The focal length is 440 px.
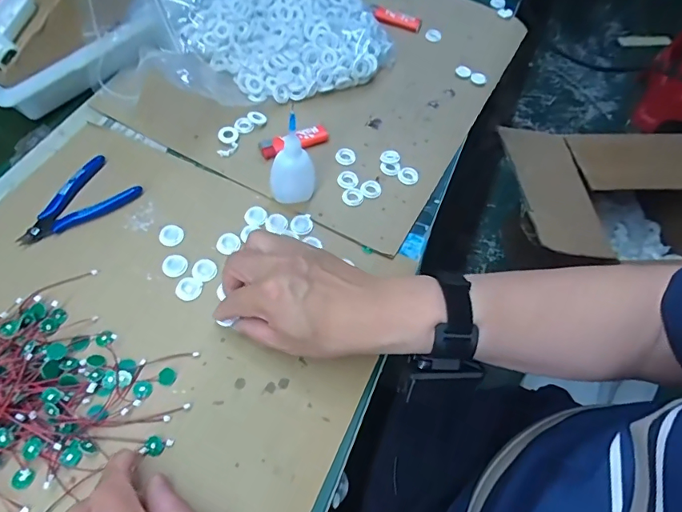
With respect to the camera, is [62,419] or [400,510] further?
[400,510]

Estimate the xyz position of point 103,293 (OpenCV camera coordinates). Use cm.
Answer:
(-22.1, 3.5, 41.4)

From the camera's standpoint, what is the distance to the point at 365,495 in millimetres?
478

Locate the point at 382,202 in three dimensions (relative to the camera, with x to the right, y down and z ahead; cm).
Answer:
(4.5, -5.9, 49.1)

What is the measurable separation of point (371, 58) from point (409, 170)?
0.549 ft

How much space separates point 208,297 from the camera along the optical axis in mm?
418

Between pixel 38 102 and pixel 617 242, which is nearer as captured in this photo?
pixel 38 102

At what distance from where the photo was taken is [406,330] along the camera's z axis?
0.341 meters

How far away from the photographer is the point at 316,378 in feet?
1.278

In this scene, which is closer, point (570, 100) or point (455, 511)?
point (455, 511)

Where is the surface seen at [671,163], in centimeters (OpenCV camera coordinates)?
(72.5, -20.3, 97.4)

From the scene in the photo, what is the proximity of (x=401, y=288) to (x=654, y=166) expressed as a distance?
0.918 metres

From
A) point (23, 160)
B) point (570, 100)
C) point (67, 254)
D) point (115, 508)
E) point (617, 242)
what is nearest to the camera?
point (115, 508)

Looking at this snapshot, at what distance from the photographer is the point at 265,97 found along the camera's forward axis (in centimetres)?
55.4

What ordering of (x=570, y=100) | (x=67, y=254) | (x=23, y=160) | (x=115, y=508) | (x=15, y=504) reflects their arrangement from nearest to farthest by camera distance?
(x=115, y=508)
(x=15, y=504)
(x=67, y=254)
(x=23, y=160)
(x=570, y=100)

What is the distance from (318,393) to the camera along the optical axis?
0.384 meters

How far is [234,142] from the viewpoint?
20.29 inches

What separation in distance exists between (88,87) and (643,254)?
1.234 meters

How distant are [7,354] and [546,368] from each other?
0.447m

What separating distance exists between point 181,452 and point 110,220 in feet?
0.795

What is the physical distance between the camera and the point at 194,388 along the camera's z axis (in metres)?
0.378

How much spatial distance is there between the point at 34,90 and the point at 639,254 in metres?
1.277

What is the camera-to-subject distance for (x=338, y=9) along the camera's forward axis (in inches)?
23.43
